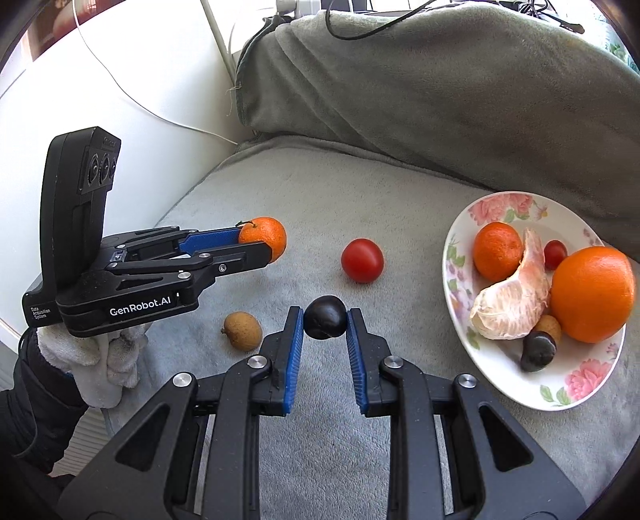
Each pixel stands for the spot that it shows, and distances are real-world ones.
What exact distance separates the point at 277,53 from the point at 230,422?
0.375 metres

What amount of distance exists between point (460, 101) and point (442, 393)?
22.1 centimetres

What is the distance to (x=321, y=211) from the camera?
0.826 feet

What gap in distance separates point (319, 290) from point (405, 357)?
8.4cm

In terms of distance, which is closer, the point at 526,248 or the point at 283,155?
the point at 526,248

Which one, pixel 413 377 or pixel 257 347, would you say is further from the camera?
pixel 257 347

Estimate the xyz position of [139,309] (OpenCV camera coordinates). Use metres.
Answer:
(-0.087, 0.027, 0.091)

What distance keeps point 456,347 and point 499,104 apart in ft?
0.645

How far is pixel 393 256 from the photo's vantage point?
195 millimetres

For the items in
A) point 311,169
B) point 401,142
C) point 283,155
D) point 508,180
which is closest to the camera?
point 508,180

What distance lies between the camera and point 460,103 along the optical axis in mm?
164

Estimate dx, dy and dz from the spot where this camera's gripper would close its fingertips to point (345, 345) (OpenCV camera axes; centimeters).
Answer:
(1.5, 2.6, 3.0)

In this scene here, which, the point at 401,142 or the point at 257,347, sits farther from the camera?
the point at 401,142

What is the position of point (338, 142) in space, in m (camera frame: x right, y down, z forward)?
(0.023, -0.155, 0.322)

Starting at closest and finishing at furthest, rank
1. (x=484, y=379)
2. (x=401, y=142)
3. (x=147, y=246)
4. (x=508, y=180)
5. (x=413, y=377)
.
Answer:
(x=413, y=377)
(x=484, y=379)
(x=147, y=246)
(x=508, y=180)
(x=401, y=142)

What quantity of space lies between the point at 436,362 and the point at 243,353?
13.7 cm

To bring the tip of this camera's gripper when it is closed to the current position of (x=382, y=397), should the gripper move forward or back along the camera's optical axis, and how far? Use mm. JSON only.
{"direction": "back", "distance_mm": 65}

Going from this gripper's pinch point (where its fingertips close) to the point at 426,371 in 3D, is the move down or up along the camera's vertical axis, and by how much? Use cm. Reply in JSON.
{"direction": "down", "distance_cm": 3.9}

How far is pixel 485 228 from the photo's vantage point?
0.143m

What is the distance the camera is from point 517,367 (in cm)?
10.0

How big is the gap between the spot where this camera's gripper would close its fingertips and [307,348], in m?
0.047

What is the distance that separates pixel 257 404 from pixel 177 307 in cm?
6.9

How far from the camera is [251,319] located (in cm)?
16.8

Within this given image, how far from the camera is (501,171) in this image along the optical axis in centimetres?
19.1

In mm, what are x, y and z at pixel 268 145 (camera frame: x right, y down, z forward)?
(-90, -179, 379)

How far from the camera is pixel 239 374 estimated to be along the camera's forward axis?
2.72 inches

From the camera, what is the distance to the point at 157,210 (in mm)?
339
